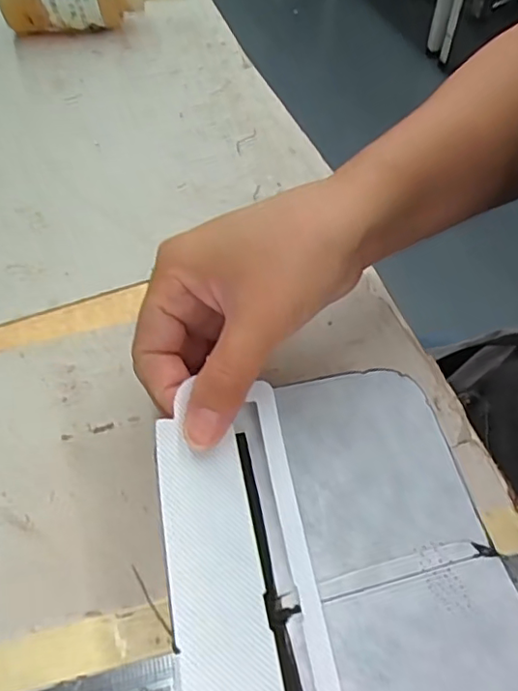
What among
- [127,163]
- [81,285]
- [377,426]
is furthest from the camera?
[127,163]

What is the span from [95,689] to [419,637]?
0.120 m

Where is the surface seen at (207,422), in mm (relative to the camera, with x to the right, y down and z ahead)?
(-19, 28, 215)

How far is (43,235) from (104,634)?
222mm

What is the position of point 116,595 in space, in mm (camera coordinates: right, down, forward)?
(-56, 98, 235)

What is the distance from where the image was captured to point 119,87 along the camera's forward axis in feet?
1.420

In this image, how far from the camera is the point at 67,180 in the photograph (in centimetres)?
37.1

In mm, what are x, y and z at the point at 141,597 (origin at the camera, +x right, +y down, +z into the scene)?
(-46, 99, 234)

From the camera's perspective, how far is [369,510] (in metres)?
0.248

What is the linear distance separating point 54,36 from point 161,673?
473 millimetres

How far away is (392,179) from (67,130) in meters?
0.259

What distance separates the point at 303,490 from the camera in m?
0.253

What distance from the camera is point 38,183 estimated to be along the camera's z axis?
370 mm

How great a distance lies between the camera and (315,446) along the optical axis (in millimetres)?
265

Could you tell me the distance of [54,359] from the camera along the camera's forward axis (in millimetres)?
298

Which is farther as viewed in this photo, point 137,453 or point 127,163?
point 127,163

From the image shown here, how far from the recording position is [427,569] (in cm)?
23.3

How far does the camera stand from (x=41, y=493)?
260mm

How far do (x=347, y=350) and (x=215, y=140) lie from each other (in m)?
0.193

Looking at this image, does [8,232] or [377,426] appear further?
[8,232]

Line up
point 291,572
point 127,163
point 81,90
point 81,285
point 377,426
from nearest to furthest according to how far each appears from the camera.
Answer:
point 291,572
point 377,426
point 81,285
point 127,163
point 81,90

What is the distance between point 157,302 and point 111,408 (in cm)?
7.6

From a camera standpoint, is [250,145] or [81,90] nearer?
[250,145]
